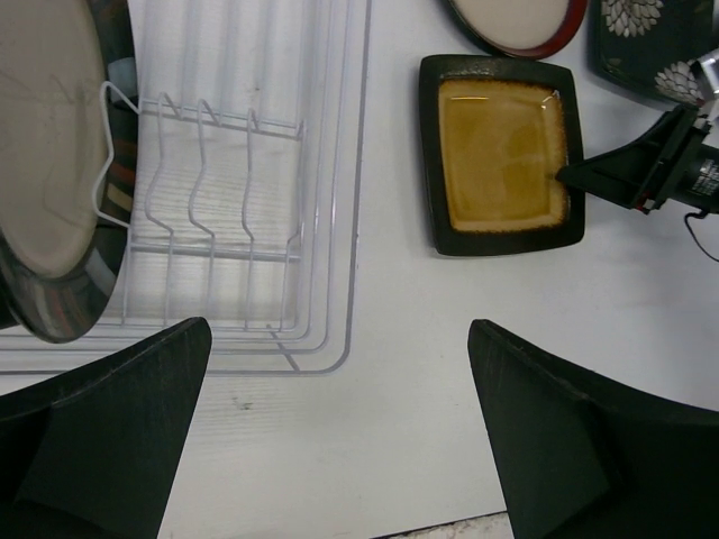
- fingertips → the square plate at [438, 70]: 0.355 metres.
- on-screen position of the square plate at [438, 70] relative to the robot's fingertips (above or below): Above.
